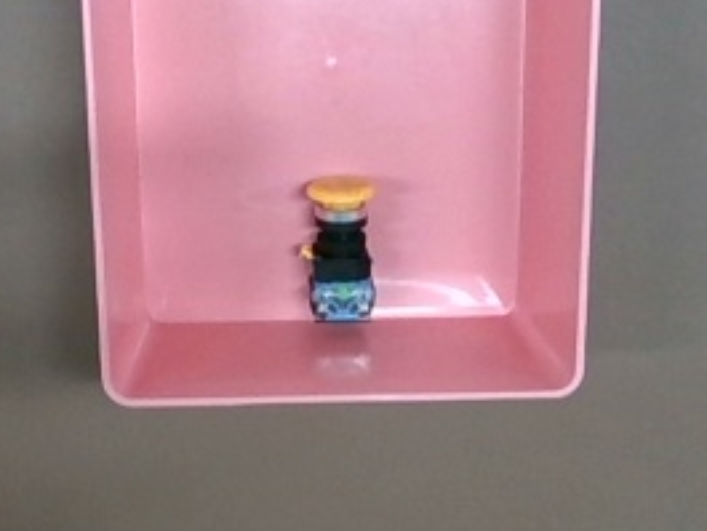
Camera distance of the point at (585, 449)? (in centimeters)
65.0 cm.
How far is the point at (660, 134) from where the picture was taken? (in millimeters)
599 mm.
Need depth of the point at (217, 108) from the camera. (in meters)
0.577 m.
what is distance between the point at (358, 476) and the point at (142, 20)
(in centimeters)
30.3 cm.
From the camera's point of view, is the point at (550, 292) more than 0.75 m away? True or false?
False.
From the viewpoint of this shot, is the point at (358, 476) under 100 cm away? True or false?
True.
